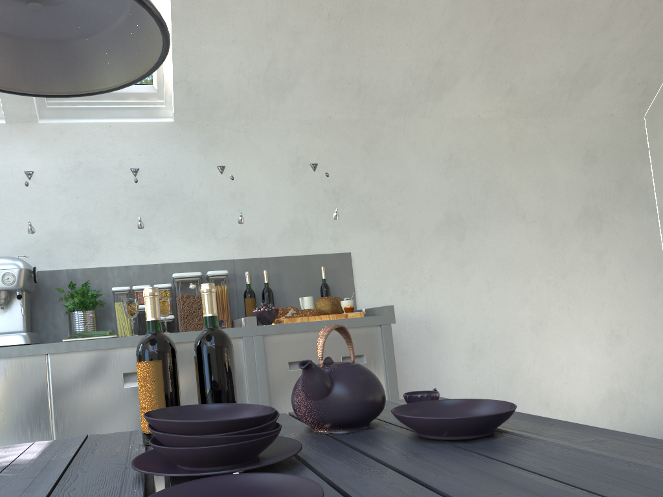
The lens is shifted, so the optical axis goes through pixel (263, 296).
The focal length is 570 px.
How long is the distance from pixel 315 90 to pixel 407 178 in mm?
840

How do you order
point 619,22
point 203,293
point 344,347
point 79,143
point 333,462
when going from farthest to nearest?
point 619,22 > point 79,143 > point 344,347 > point 203,293 > point 333,462

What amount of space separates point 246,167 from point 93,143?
93 cm

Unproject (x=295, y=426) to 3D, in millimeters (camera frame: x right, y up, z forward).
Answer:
(77, -305, 1327)

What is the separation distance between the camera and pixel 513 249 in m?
3.90

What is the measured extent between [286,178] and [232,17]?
978 mm

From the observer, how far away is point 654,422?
401 centimetres

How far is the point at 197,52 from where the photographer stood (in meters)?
3.25

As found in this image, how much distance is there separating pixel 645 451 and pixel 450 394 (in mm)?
2987

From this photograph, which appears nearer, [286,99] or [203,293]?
[203,293]

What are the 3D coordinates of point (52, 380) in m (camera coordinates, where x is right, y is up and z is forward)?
(-1.01, -0.41, 2.74)

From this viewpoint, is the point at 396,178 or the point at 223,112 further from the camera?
the point at 396,178

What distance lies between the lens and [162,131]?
3.49 meters

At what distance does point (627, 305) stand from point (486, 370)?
48.1 inches

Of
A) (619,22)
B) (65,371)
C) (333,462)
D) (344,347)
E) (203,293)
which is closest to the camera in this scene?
(333,462)

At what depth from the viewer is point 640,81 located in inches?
157

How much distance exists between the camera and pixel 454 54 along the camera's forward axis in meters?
3.57

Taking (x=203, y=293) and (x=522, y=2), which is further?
(x=522, y=2)

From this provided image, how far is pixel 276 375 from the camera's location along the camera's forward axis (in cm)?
295

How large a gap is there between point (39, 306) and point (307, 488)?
2.86 meters

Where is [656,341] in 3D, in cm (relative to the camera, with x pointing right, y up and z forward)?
(283, -32, 406)

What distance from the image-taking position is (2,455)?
128 centimetres

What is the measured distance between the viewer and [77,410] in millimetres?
2749
